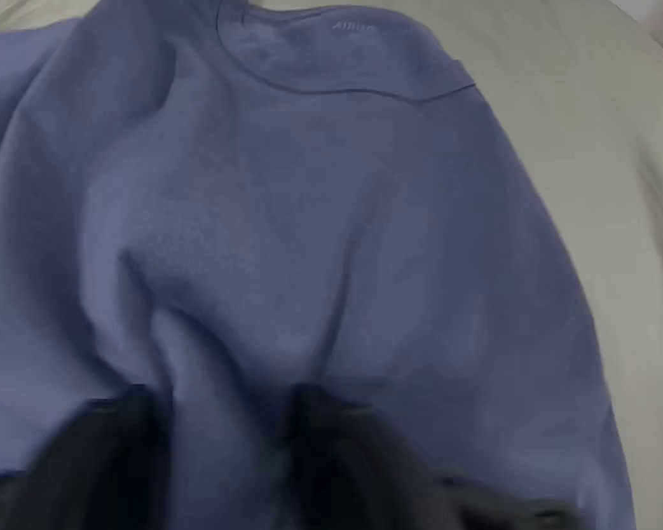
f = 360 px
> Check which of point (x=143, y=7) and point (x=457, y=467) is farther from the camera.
point (x=143, y=7)
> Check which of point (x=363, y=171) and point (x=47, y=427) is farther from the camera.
point (x=363, y=171)
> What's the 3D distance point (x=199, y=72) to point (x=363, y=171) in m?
about 0.094 m
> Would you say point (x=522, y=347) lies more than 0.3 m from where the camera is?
no
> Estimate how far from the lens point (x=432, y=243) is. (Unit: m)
about 0.151 m
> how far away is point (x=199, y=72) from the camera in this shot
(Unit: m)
about 0.152 m
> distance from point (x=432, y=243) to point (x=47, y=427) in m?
about 0.160 m
